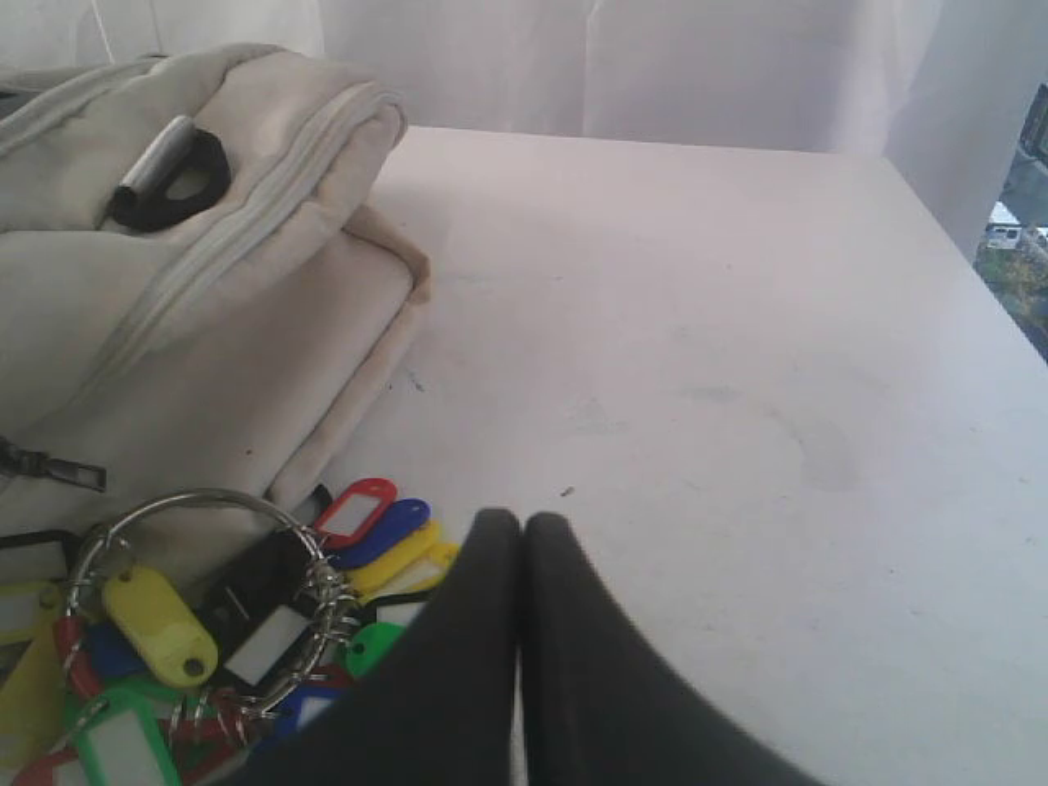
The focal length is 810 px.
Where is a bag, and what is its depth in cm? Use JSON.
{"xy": [208, 351], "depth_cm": 33.5}
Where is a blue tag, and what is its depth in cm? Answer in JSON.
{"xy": [405, 514], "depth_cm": 32.8}
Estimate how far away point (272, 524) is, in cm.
30.5
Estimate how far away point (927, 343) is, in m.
0.456
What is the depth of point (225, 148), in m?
0.296
